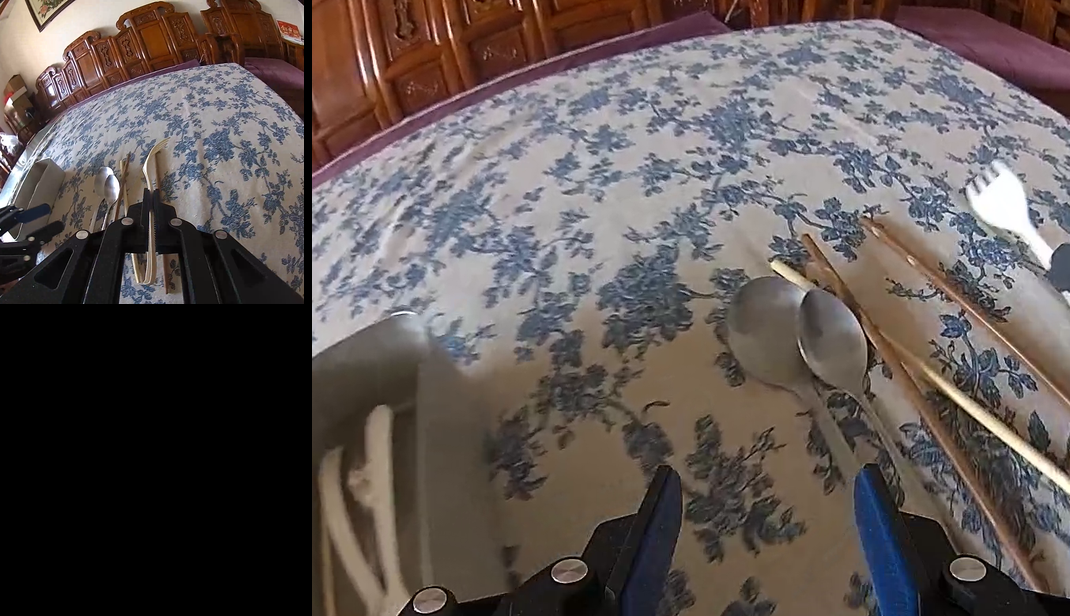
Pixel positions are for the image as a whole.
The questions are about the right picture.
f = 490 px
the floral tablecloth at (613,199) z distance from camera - 316 mm
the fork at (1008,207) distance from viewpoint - 169 mm
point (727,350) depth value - 216 mm
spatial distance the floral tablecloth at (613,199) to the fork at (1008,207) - 236 mm
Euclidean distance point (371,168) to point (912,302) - 612 mm
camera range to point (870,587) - 135 mm
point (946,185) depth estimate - 279 mm
